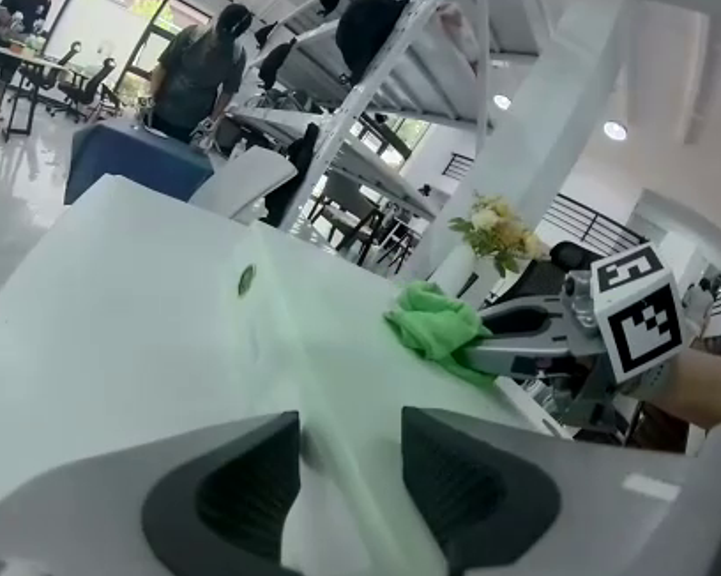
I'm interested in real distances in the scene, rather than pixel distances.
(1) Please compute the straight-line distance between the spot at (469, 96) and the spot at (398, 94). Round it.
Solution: 44 cm
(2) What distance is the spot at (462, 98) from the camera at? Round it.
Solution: 83 cm
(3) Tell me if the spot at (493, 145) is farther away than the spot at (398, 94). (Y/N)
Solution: N
